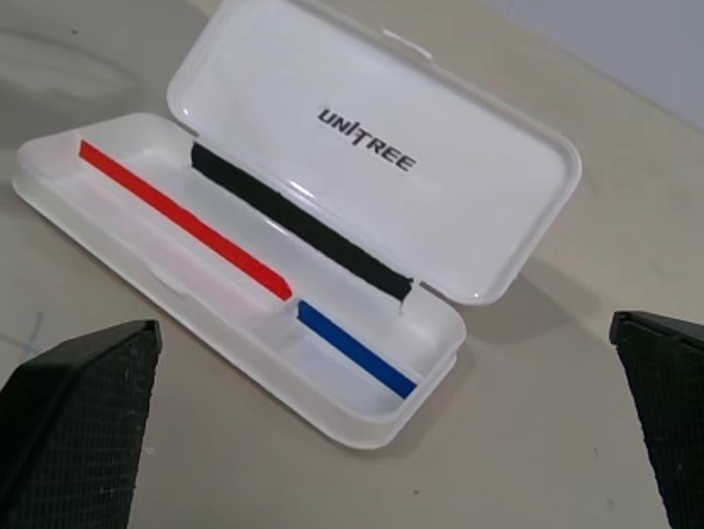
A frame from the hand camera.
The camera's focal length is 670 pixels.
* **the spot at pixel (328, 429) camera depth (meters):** 0.24
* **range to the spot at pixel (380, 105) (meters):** 0.29
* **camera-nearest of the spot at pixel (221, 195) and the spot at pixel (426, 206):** spot at pixel (426, 206)
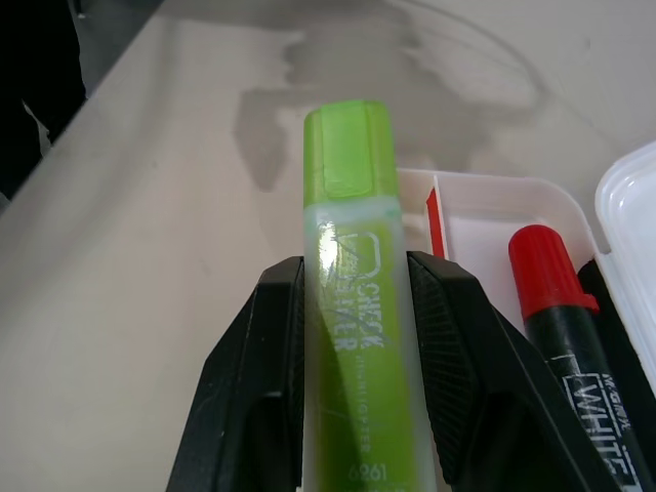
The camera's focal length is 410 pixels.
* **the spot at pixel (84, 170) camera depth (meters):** 0.16
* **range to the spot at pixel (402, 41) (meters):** 0.24
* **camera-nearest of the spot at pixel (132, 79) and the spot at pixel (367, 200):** spot at pixel (367, 200)
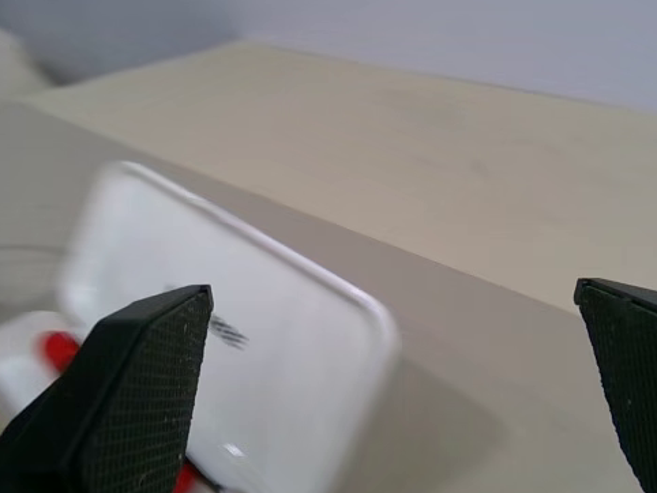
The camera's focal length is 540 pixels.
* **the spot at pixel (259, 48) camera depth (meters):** 0.85
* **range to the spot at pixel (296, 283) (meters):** 0.19
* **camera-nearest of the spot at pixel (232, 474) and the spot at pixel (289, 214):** spot at pixel (232, 474)
